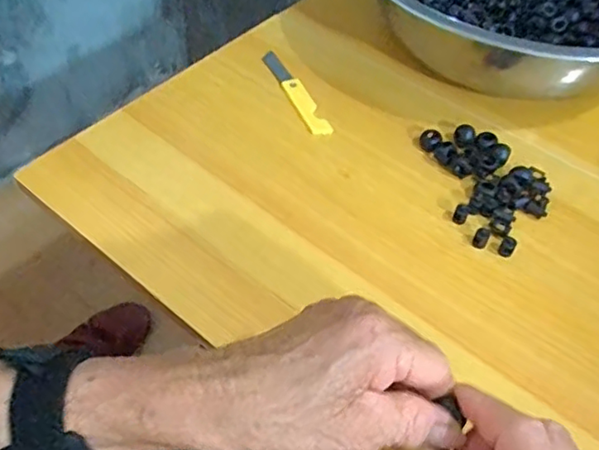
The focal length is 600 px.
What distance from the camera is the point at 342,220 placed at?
17.13 inches

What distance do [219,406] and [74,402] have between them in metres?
0.057

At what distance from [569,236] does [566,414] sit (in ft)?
0.442

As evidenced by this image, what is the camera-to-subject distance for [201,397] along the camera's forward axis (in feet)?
0.786

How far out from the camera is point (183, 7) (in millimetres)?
1162

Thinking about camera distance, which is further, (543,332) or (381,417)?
(543,332)

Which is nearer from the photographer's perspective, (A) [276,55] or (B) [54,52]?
(A) [276,55]

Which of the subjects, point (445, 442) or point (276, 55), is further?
point (276, 55)

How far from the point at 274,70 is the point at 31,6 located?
0.675 metres

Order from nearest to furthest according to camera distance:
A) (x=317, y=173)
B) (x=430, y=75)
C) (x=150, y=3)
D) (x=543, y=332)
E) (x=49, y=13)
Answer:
(x=543, y=332), (x=317, y=173), (x=430, y=75), (x=49, y=13), (x=150, y=3)

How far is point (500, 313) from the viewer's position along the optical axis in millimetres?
388

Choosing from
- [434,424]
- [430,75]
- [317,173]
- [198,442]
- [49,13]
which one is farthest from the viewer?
[49,13]

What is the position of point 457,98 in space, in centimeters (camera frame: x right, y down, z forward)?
(13.5, -10.8, 50.8)

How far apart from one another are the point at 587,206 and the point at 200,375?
1.093 feet

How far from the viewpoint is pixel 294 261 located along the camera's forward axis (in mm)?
411

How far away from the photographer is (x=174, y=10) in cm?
116.1

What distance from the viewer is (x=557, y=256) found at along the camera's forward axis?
416 mm

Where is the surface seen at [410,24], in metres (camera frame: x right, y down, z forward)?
(0.098, -0.177, 0.525)

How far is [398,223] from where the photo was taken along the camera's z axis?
43.2cm

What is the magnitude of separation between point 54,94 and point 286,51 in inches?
28.97

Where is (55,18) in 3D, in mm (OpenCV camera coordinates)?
(-427, -361, 1040)

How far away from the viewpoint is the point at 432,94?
51.5cm

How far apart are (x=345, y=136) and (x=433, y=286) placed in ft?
0.499
